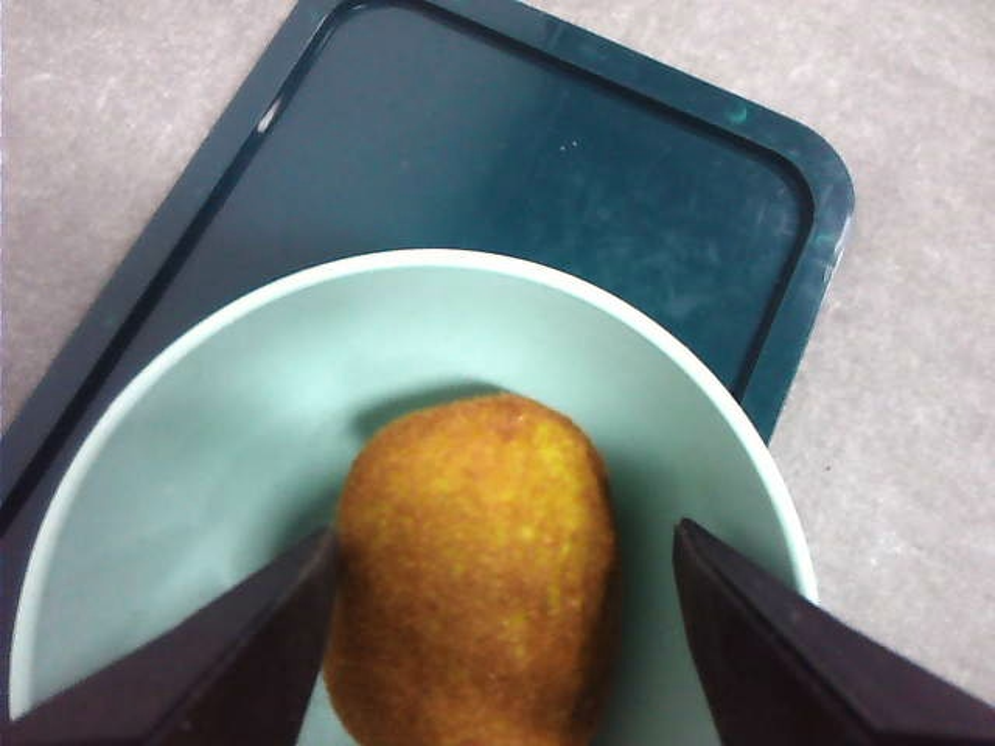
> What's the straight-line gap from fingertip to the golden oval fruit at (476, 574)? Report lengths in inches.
0.4 in
